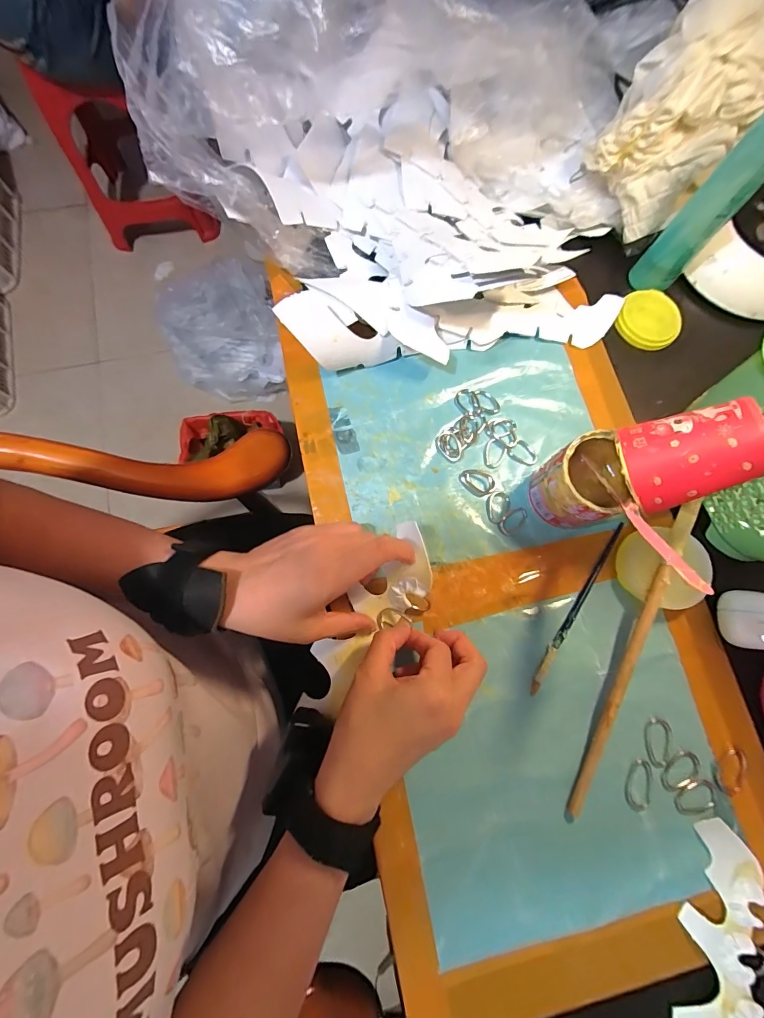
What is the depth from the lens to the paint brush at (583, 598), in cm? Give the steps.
Edge pixels: (620, 522), (529, 694)
Actual size across the view ≈ 16.6 cm
Apparent size = sqrt((620 - 529)^2 + (694 - 522)^2) = 195 px
Focal length ≈ 400 px
Depth = focal length * actual size / apparent size = 400 * 16.6 / 195 = 34.1 cm
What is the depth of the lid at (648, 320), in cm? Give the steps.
Edge pixels: (614, 323), (682, 323)
Actual size across the view ≈ 7.0 cm
Apparent size = 682 - 614 = 68 px
Depth = focal length * actual size / apparent size = 400 * 7.0 / 68 = 41.2 cm
